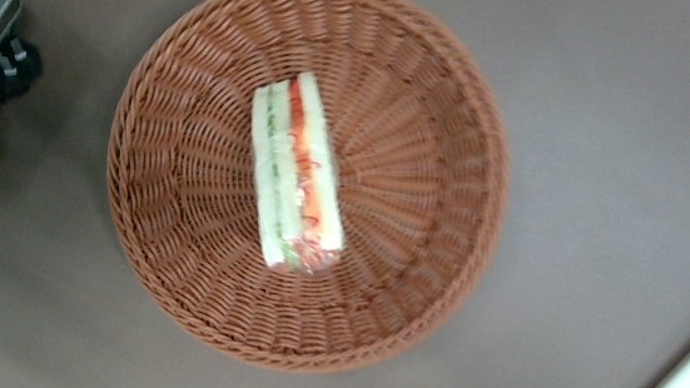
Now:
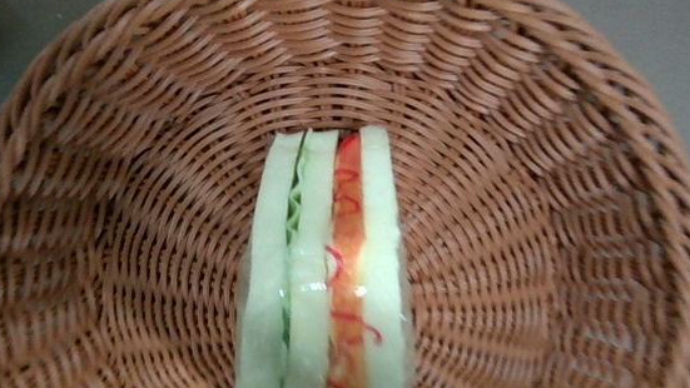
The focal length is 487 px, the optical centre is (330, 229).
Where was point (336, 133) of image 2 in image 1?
[287, 81]
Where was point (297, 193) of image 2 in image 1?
[271, 114]
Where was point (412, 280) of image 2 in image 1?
[348, 153]
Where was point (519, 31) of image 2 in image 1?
[365, 6]
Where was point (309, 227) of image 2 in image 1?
[280, 126]
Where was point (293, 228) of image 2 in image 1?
[272, 129]
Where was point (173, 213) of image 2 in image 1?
[210, 146]
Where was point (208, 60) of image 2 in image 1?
[212, 57]
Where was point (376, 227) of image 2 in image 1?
[312, 119]
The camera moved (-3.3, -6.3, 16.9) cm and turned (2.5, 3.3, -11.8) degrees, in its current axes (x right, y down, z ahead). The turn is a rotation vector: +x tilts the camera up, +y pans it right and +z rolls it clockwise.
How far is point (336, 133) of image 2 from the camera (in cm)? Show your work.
In image 1: (287, 81)
Lens distortion: small
Corrected for the turn = (287, 81) rotated by (-2.5, -3.3, 11.8) degrees = (288, 95)
Disparity in x = 288 - 336 = -48 px
Pixels from centre = 288 - 330 = -42 px
Depth = (focal length * move right - pixels from centre * move ahead) / disparity = (487 * (-3.3) - (-42) * 16.9) / (-48) = (-1607.1 - (-709.8)) / (-48) = -897.3 / (-48) = 18.7 cm
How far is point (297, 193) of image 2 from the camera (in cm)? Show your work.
In image 1: (271, 114)
Lens distortion: small
Corrected for the turn = (271, 114) rotated by (-2.5, -3.3, 11.8) degrees = (266, 123)
Disparity in y = 123 - 193 = -70 px
Pixels from centre = 123 - 229 = -106 px
Depth = (focal length * move down - pixels from centre * move ahead) / disparity = (487 * (-6.3) - (-106) * 16.9) / (-70) = (-3068.1 - (-1791.4)) / (-70) = -1276.7 / (-70) = 18.2 cm
